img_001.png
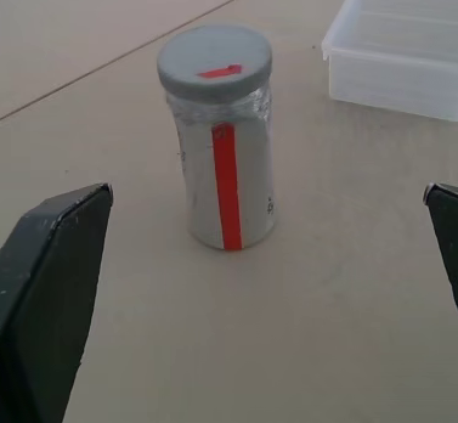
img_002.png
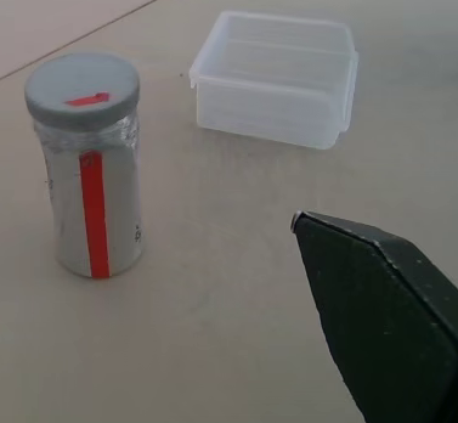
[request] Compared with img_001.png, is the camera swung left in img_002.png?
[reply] No
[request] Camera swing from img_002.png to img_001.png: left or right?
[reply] Left
